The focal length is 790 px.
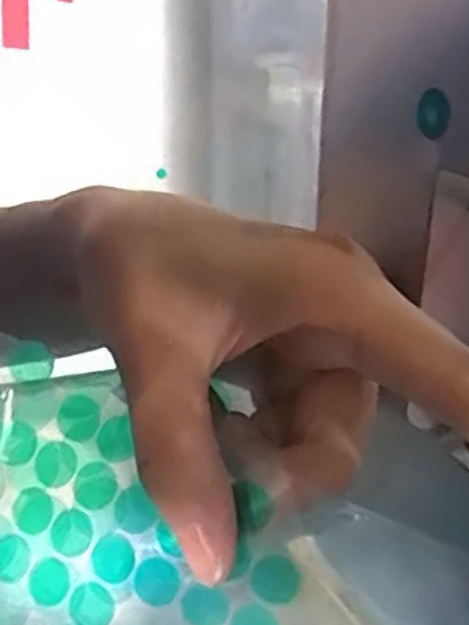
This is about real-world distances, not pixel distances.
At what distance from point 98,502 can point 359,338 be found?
78 mm

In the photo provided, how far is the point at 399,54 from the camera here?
192mm

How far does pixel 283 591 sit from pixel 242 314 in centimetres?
6.7

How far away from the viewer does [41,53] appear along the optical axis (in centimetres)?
85.7

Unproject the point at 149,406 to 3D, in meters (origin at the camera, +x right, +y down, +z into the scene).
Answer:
(-0.020, 0.022, 0.187)

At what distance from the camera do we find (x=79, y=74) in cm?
85.3

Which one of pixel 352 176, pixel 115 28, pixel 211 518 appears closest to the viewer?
pixel 211 518

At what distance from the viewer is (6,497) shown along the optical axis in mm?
209

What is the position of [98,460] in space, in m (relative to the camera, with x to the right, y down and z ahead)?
(-0.035, 0.038, 0.204)

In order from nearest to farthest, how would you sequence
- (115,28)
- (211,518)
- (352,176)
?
(211,518) < (352,176) < (115,28)

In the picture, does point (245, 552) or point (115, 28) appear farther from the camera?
point (115, 28)

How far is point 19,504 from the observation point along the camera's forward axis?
0.208 metres

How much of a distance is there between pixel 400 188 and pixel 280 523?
0.090 meters

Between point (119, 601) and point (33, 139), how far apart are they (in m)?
0.771

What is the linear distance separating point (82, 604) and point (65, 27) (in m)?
0.759

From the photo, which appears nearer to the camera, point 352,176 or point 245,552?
point 245,552

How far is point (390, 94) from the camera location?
0.195 m

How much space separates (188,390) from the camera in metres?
0.187

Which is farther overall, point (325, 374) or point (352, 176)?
point (352, 176)

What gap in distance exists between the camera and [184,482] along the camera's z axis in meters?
0.180

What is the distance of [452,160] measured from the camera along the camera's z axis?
18.1 centimetres

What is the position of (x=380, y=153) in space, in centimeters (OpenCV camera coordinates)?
(3.8, -4.2, 20.5)

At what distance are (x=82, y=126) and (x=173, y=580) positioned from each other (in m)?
0.746
